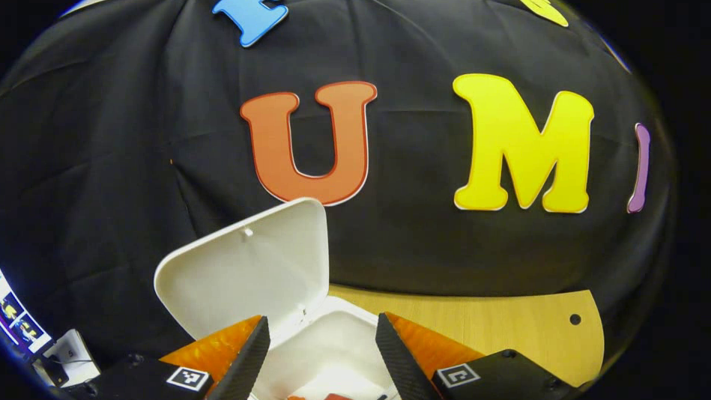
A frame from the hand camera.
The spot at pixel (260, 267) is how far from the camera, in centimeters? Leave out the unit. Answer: 20.5
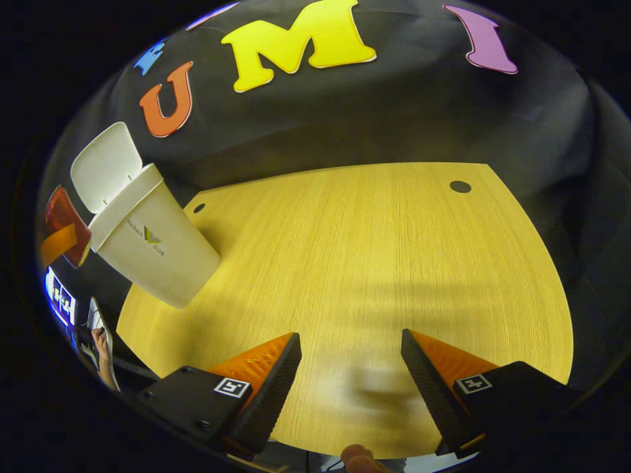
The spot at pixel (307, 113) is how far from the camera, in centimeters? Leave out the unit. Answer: 44.8
